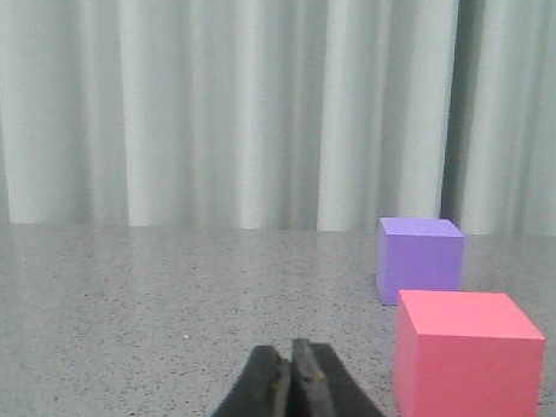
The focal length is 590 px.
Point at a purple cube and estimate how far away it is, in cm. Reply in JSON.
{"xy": [420, 259], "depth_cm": 47.1}
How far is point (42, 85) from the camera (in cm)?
69.7
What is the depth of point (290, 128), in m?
0.720
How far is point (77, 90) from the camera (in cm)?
71.6
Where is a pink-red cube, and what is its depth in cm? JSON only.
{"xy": [468, 366], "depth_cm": 28.4}
